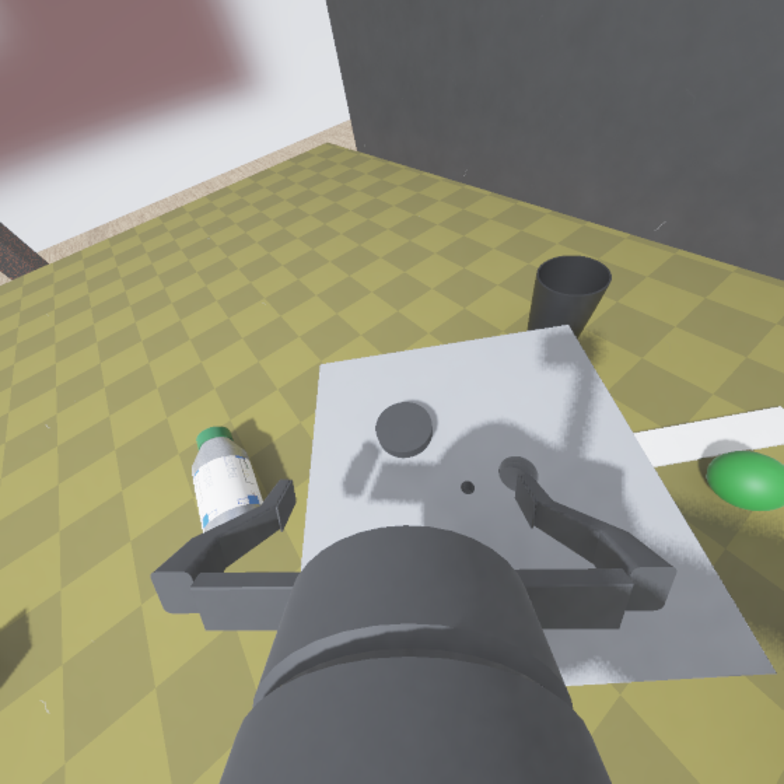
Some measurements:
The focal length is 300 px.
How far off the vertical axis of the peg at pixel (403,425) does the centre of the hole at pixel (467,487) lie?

Roughly 5.8 cm

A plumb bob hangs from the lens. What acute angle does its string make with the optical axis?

Roughly 36 deg

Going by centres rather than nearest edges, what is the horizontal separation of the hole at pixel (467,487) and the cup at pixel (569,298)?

Roughly 20.5 cm

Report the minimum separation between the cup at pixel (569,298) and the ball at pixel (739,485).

Roughly 13.6 cm

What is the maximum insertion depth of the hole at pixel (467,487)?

Roughly 1.6 cm

